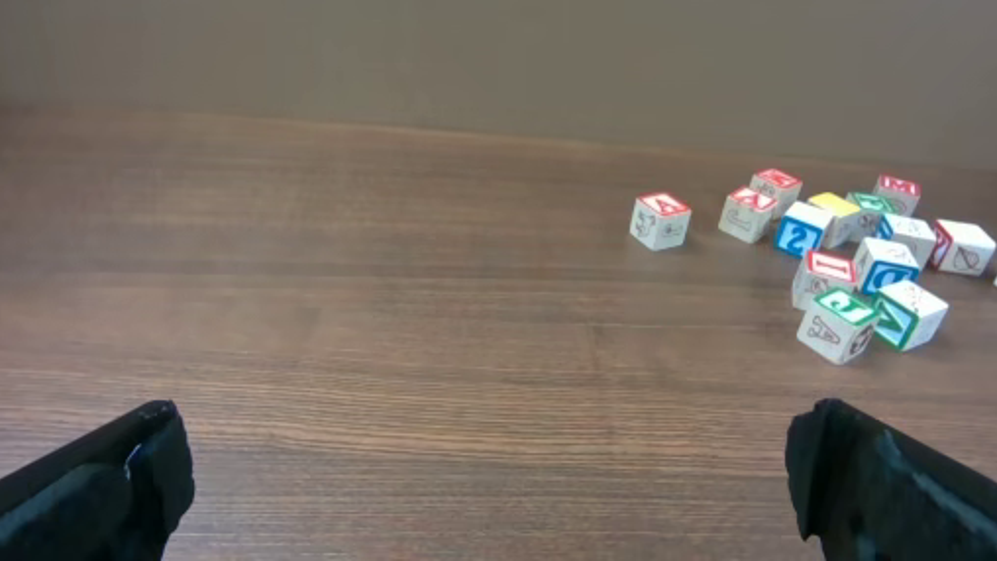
> left or right of the jaws: the pale cube at pixel (911, 306)
right
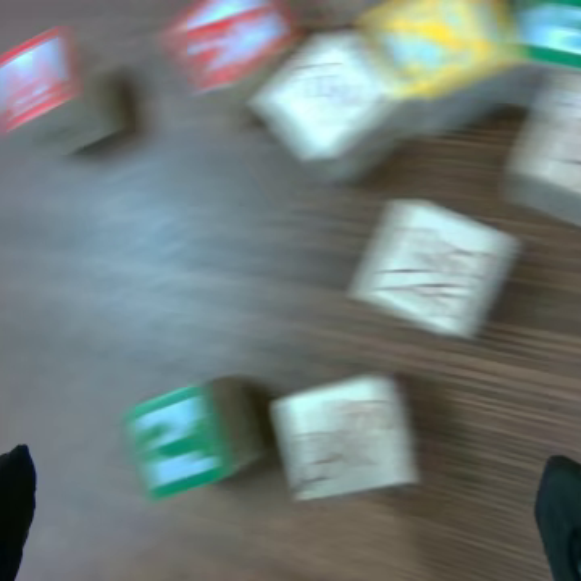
> left or right of the jaws: the cube at pixel (439, 257)
right
